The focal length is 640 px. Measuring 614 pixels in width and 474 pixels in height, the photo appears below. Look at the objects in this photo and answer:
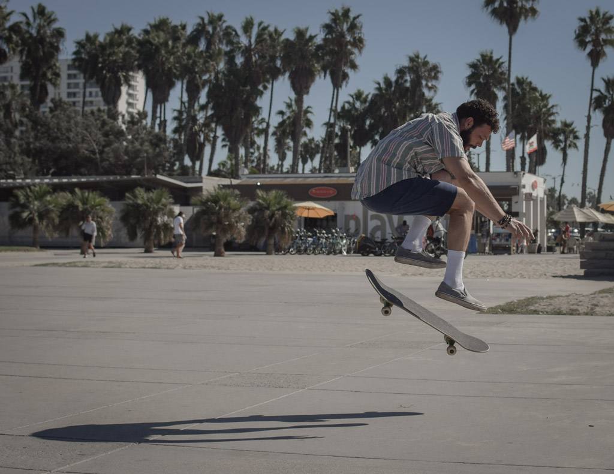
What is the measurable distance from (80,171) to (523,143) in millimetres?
42092

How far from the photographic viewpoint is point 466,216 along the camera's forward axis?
175 inches

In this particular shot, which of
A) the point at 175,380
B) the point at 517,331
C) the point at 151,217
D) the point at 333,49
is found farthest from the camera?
the point at 333,49

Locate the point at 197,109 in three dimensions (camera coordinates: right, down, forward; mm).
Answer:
(-11008, -12787, 64250)

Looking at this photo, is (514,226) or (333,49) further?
(333,49)

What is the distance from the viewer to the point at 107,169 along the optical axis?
5909cm

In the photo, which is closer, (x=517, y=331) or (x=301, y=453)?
(x=301, y=453)

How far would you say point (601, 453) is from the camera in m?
3.09

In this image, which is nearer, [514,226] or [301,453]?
[301,453]

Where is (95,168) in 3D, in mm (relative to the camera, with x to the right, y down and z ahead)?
(-19901, -6418, 59969)

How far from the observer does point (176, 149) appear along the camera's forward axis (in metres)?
67.9

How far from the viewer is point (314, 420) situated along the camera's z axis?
3.79m

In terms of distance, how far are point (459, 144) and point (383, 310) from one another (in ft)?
4.26

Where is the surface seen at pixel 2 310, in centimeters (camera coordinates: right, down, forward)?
(-445, 107, 934)

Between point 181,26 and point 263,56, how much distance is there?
16.5 metres

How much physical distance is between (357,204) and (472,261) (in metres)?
12.4

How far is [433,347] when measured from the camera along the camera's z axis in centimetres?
614

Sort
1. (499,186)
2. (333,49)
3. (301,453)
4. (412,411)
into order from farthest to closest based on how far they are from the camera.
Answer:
(333,49) → (499,186) → (412,411) → (301,453)

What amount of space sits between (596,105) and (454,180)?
5662 cm

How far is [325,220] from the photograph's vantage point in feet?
127

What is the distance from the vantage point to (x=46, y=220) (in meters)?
29.8

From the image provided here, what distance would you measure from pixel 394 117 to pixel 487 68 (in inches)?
348

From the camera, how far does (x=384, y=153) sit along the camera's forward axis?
14.2 feet
